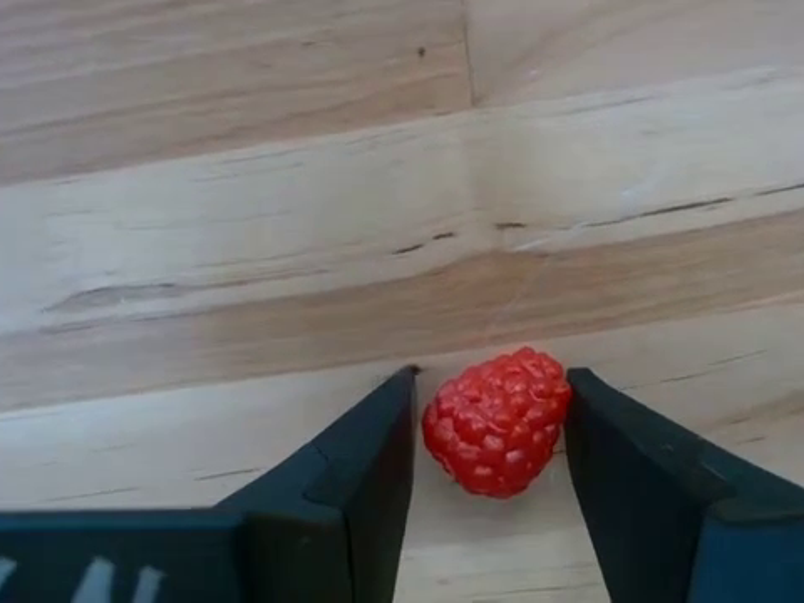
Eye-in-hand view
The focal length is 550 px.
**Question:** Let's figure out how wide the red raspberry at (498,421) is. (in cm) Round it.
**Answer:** 3

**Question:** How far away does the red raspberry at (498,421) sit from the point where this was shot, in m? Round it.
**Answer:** 0.09

